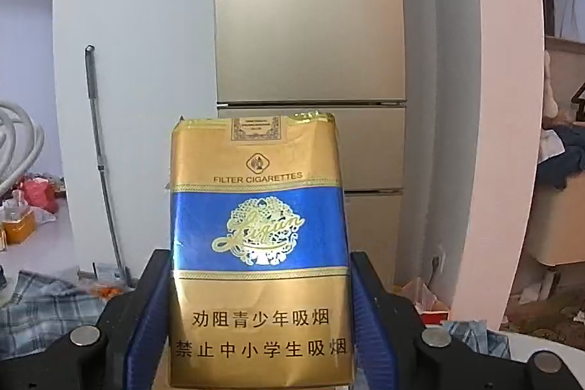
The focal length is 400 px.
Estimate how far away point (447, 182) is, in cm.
135.3
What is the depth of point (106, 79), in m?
1.661
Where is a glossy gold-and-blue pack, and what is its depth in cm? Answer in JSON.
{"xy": [258, 231], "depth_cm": 11.1}
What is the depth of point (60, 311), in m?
0.480
